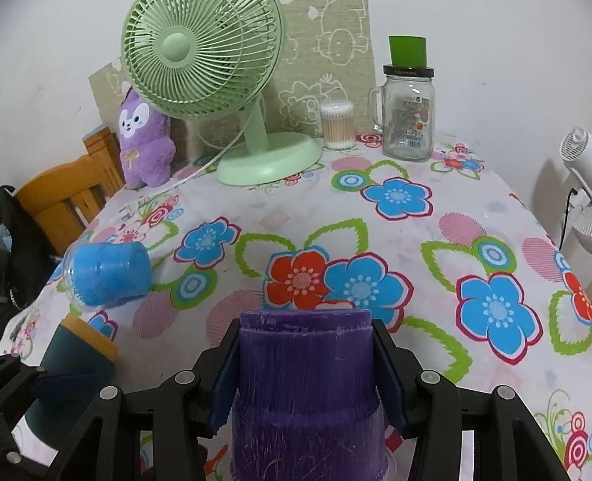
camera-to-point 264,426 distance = 7.4 centimeters
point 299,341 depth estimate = 8.2 centimeters
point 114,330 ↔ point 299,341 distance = 22.6 centimeters
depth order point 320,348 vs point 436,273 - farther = point 436,273
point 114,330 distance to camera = 20.8 centimeters
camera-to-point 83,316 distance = 22.9 centimeters
